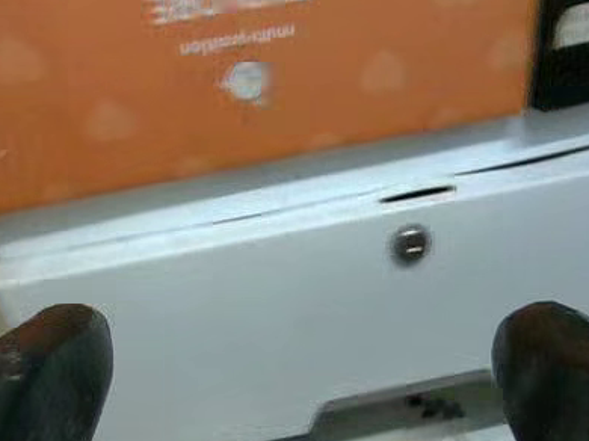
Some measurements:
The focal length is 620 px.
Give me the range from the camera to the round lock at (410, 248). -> 32.0 cm from the camera.
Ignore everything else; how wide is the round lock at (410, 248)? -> The round lock at (410, 248): about 2.0 cm.
